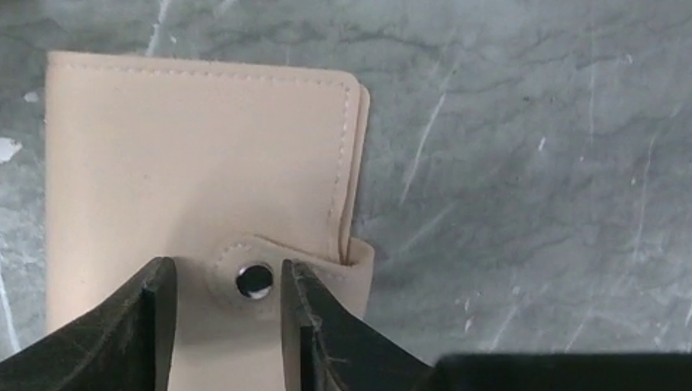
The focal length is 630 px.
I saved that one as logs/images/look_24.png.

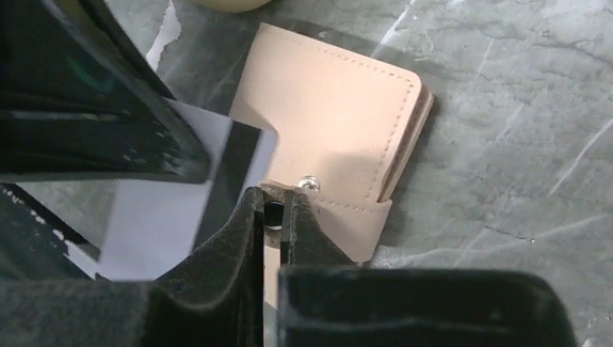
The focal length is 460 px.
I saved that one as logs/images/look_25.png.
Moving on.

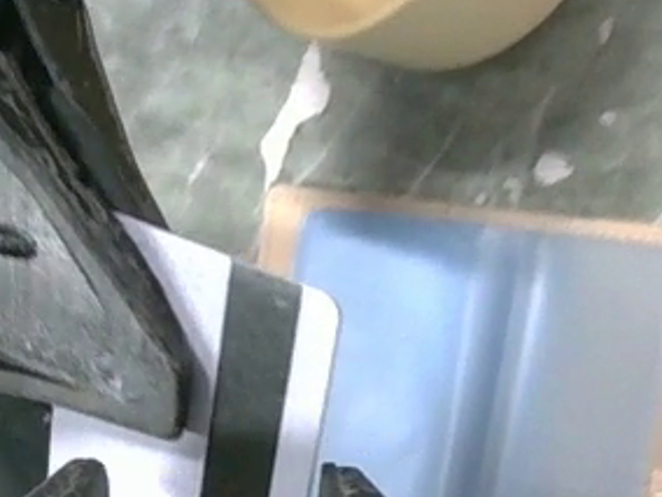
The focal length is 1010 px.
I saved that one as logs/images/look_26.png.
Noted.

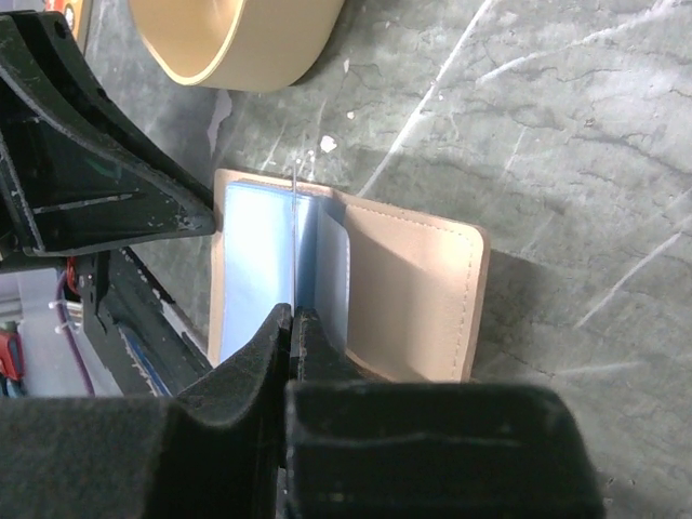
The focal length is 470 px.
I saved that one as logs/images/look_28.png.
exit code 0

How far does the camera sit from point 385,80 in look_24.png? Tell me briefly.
About 16.7cm.
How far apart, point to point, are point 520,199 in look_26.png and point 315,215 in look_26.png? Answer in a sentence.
It comes to 5.7cm.
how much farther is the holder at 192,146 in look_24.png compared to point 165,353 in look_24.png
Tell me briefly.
About 2.4cm further away.
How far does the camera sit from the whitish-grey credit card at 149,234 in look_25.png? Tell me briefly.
19.2cm or so.
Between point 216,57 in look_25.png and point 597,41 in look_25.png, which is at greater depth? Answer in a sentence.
Point 216,57 in look_25.png is further.
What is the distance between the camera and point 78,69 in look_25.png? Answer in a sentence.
The camera is 15.0cm from point 78,69 in look_25.png.
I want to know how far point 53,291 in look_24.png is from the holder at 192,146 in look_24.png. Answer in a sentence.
I'd say 5.5cm.
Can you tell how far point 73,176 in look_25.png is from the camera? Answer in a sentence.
It's roughly 16.3cm from the lens.
